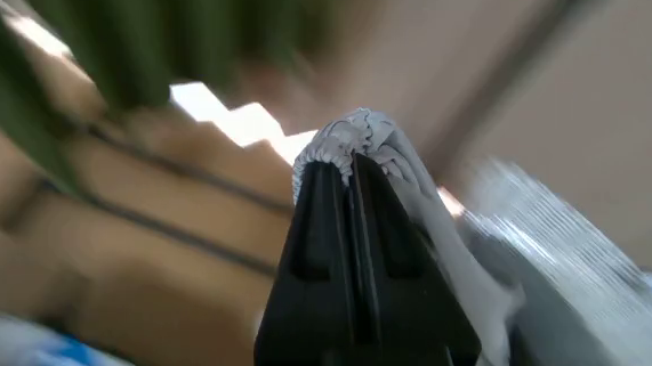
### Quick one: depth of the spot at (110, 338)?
66.2 cm.

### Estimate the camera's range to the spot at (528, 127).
Maybe 71.9 cm.

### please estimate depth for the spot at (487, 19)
The spot at (487, 19) sits about 55.1 cm away.

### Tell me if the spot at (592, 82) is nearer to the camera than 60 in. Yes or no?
yes

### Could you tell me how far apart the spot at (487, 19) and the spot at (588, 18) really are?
I'd say 13.1 cm.

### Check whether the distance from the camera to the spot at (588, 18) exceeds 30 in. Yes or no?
no

